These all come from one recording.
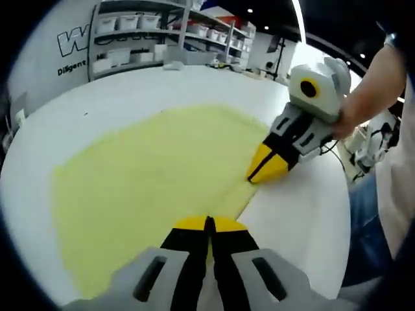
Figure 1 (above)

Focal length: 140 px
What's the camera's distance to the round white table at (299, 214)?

0.138 metres

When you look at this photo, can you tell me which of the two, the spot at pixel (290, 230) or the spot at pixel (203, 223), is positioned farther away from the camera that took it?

the spot at pixel (290, 230)

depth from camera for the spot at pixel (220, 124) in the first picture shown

0.257 metres

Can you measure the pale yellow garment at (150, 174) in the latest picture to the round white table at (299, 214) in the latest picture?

0.191 metres

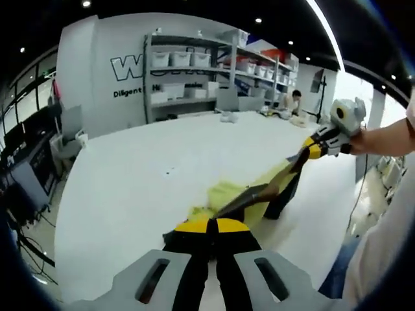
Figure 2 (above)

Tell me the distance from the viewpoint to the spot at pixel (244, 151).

0.637 metres

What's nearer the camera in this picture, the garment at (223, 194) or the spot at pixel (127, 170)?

the garment at (223, 194)

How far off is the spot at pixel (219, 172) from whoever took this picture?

0.489 metres

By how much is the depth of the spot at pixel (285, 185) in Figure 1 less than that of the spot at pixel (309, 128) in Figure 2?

0.986 metres

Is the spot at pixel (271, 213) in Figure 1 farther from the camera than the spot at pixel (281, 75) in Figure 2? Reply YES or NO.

NO

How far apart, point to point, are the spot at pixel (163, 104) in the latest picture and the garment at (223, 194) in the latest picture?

1.900 metres

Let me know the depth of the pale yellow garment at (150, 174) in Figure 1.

0.146 metres

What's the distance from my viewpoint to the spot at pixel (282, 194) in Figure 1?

0.160 metres

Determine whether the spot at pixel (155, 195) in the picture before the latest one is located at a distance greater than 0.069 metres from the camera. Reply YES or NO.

YES

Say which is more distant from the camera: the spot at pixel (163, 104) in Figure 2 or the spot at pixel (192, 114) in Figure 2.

the spot at pixel (163, 104) in Figure 2

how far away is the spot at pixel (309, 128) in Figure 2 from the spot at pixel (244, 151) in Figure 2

1.062 metres

